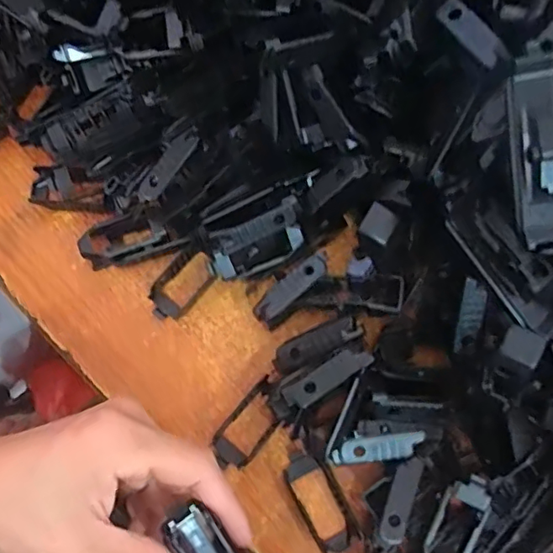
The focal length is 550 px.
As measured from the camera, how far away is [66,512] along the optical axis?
19.8cm

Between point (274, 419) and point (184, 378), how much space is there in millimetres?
52

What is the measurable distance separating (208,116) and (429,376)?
0.567 feet

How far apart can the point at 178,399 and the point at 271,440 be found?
5.3cm

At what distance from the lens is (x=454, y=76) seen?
0.939ft

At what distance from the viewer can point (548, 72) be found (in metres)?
0.231

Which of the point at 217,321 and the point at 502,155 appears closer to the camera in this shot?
the point at 502,155

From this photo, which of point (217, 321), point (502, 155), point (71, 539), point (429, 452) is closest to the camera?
point (71, 539)

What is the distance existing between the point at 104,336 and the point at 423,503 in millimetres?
183

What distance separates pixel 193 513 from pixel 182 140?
0.589ft

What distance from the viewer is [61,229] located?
0.309 meters

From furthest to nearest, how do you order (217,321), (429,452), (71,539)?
(217,321)
(429,452)
(71,539)

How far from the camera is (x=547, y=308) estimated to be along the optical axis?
25.2cm

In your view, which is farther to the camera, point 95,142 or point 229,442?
point 95,142

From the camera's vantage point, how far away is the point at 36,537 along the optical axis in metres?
0.197

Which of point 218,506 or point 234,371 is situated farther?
point 234,371

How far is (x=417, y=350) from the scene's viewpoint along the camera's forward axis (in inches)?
10.92

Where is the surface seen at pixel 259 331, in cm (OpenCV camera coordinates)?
(-0.9, 3.0, 29.9)

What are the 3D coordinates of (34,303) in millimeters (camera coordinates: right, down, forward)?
(-132, 15, 297)

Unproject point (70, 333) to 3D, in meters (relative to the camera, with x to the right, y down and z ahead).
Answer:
(-0.110, 0.030, 0.291)

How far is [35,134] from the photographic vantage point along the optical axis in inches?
12.16

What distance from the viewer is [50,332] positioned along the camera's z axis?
290 millimetres

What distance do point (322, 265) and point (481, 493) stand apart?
0.131m
